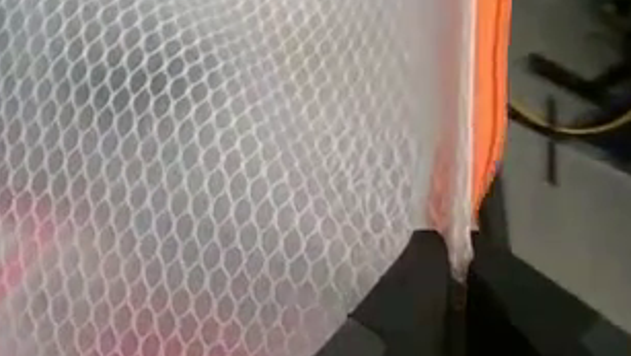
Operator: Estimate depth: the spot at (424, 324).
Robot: about 7cm
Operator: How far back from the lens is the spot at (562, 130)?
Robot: about 251cm
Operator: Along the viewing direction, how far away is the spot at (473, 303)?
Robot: about 9cm
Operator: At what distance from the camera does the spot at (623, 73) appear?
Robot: about 279cm
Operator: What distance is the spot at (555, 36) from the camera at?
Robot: about 290cm
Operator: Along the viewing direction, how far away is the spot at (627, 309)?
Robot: about 223cm
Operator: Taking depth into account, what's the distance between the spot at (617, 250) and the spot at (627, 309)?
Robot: about 24cm
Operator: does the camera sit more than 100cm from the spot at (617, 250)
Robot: yes
